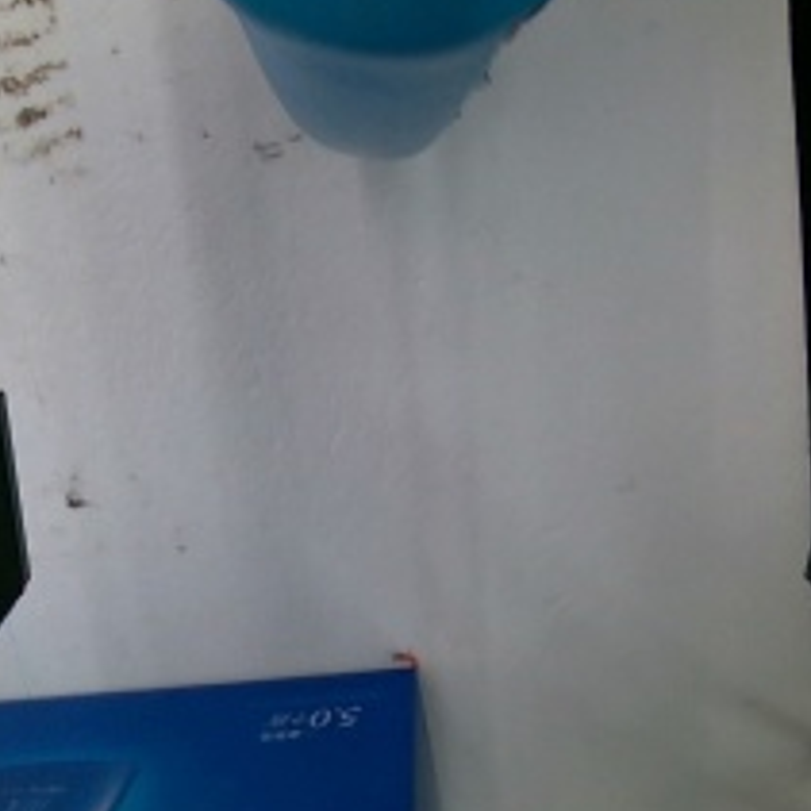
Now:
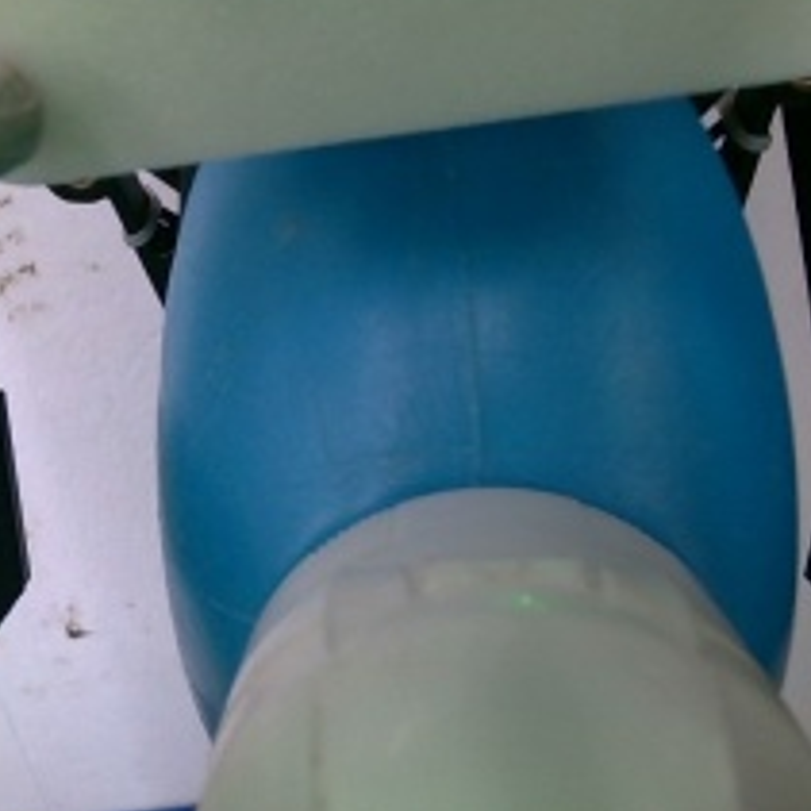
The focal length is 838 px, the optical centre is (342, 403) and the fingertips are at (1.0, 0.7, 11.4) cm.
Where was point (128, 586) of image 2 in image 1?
[133, 457]
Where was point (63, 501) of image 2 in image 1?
[78, 368]
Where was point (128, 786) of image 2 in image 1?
[109, 664]
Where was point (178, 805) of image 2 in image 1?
[155, 687]
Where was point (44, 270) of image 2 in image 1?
[89, 136]
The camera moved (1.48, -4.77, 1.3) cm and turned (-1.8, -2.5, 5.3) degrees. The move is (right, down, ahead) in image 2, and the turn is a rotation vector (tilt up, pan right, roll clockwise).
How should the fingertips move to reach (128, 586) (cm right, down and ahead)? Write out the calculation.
In image 1: (133, 457)
Lens distortion: small
With the camera's turn undone = (133, 457) rotated by (1.8, 2.5, -5.3) degrees = (176, 447)
Shift in y = 447 - 586 = -139 px
Pixels from centre = 447 - 403 = 44 px
Depth = (focal length · move down - pixels from centre · move ahead) / shift = (838 · (-4.77) - 44 · 1.3) / (-139) = (-3997.26 - 57.2) / (-139) = -4054.46 / (-139) = 29.2 cm
Right of the camera = (x - centre x) · depth / focal length = (128 - 342) · 29.2 / 838 = -7.5 cm
Down from the camera = (y - centre y) · depth / focal length = (586 - 403) · 29.2 / 838 = 6.4 cm
From the fingertips = (right, down, depth) - fingertips = (-7.5, 6.4, 29.2) - (1.0, 0.7, 11.4) = (-8.5, 5.7, 17.8) cm
If I closed now, would that point be between the fingertips? no
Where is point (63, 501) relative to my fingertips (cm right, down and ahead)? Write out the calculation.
In image 1: (78, 368)
Lens distortion: small
With the camera's turn undone = (78, 368) rotated by (1.8, 2.5, -5.3) degrees = (114, 365)
Shift in y = 365 - 501 = -136 px
Pixels from centre = 365 - 403 = -38 px
Depth = (focal length · move down - pixels from centre · move ahead) / shift = (838 · (-4.77) - (-38) · 1.3) / (-136) = (-3997.26 - (-49.4)) / (-136) = -3947.86 / (-136) = 29.0 cm
Right of the camera = (x - centre x) · depth / focal length = (63 - 342) · 29.0 / 838 = -9.7 cm
Down from the camera = (y - centre y) · depth / focal length = (501 - 403) · 29.0 / 838 = 3.4 cm
From the fingertips = (right, down, depth) - fingertips = (-9.7, 3.4, 29.0) - (1.0, 0.7, 11.4) = (-10.7, 2.7, 17.6) cm
If I closed now, would that point be between the fingertips? no
